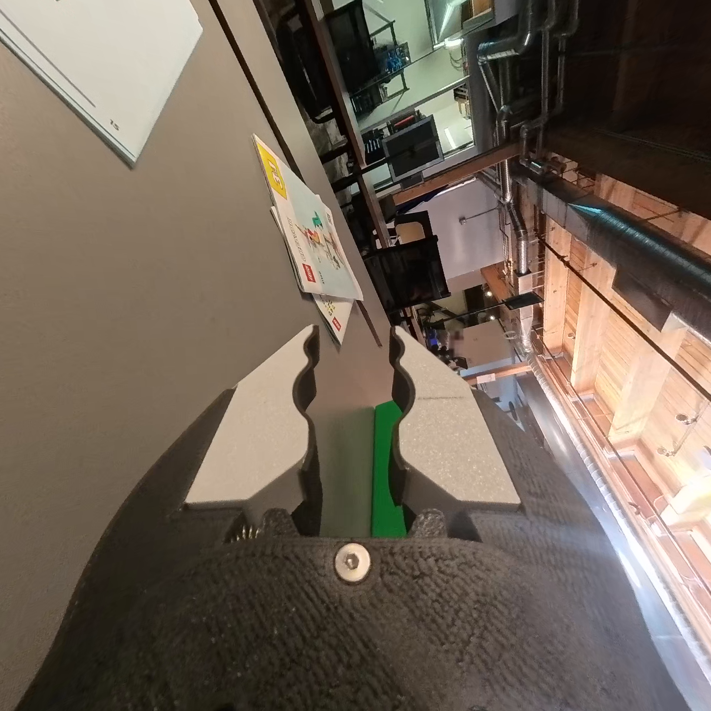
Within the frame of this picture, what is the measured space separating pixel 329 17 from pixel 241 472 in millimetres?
3274

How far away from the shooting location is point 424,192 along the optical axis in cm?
456.9

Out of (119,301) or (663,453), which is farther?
(663,453)

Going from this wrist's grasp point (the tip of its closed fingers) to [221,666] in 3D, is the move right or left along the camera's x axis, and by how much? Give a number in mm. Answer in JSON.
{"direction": "left", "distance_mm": 18}

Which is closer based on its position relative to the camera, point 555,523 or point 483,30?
point 555,523

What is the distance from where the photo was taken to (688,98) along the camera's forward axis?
101.37 inches

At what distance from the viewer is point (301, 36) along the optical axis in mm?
2073

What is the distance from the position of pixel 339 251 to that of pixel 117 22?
0.261m

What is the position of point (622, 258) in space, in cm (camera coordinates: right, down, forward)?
(241.7, -88.1, 270.2)

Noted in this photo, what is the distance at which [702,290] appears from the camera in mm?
2063

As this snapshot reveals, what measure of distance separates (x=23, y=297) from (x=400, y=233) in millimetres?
2669

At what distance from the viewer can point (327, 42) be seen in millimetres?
1662

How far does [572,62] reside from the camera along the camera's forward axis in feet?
11.391

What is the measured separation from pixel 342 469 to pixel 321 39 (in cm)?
211.0

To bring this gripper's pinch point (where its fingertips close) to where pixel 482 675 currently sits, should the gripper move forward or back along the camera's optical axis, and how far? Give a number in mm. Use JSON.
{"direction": "back", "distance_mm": 114}

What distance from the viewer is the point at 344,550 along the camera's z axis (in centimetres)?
5.2

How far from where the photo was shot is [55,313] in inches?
3.07

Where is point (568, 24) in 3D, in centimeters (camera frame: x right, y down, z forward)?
(226.0, -352.0, 317.0)

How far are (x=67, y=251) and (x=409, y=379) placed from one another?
0.108 meters

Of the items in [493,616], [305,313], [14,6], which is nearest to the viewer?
[493,616]

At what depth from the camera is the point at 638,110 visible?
296.6cm

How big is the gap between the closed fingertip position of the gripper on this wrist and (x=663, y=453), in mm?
5953

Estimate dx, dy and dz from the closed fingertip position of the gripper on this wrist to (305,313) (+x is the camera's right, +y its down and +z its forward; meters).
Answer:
(-0.039, -0.020, 0.081)

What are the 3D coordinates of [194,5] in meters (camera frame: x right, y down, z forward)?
(-0.107, -0.233, 0.198)

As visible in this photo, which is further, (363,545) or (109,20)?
(109,20)

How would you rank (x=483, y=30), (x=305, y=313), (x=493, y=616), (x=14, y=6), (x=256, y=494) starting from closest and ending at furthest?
(x=493, y=616) → (x=256, y=494) → (x=14, y=6) → (x=305, y=313) → (x=483, y=30)

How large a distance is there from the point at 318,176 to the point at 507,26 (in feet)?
17.712
